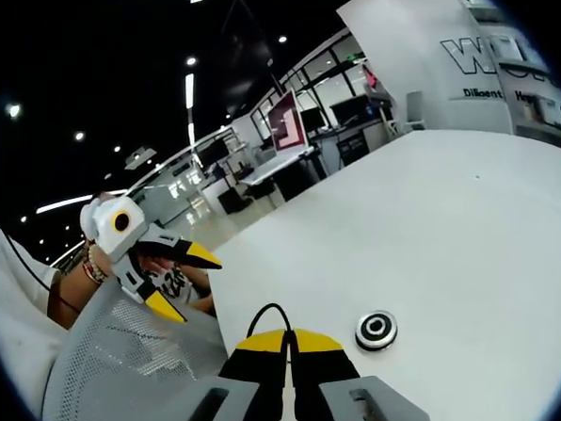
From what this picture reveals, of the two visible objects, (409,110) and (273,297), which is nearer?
(273,297)

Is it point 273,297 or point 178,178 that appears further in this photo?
point 178,178

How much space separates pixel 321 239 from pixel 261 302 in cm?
16.2

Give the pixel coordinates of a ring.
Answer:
[269, 307]

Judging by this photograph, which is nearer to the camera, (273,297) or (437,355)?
(437,355)

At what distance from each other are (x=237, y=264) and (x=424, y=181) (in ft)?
1.565

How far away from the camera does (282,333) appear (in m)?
0.092

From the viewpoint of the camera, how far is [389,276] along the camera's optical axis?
21.6cm

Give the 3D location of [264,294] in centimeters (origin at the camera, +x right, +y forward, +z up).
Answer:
(-2.8, 29.9, -13.4)

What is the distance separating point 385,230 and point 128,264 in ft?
1.272

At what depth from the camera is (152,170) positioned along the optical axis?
4.617m

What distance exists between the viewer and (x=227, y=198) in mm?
3701

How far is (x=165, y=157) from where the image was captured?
481.5 cm

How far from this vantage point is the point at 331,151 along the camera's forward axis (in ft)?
6.699

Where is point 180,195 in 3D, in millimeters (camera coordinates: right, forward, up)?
(-2671, 4846, 453)

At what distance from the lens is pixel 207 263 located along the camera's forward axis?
0.737 ft

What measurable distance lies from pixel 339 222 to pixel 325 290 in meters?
0.175

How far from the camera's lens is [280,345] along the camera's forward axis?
78 mm
